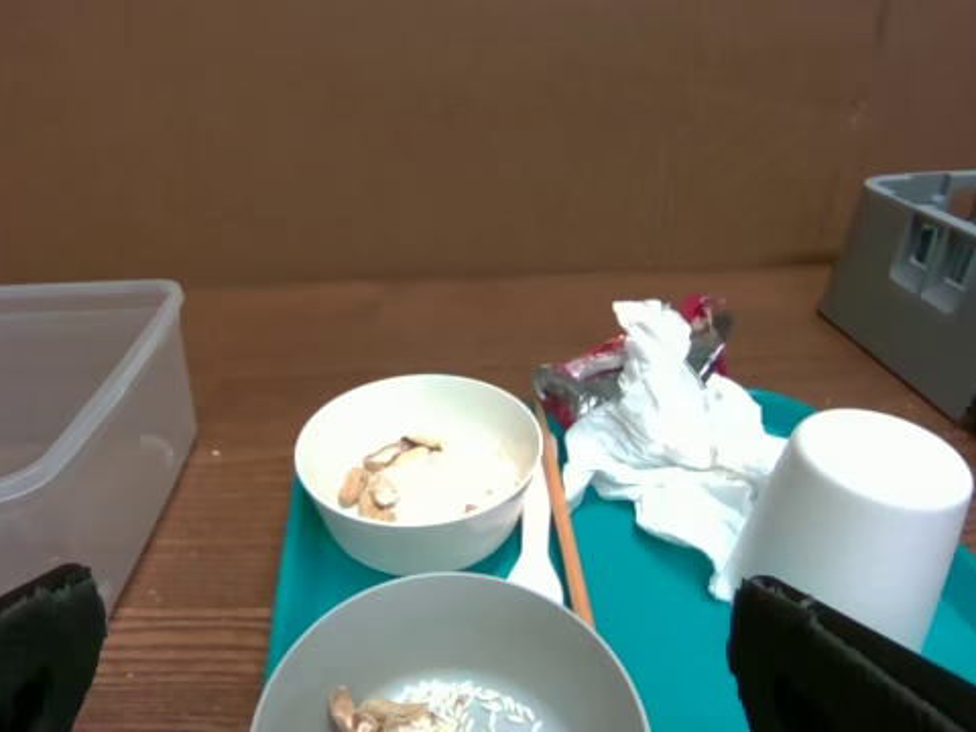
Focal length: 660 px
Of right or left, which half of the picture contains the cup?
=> right
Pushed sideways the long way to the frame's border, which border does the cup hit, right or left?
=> left
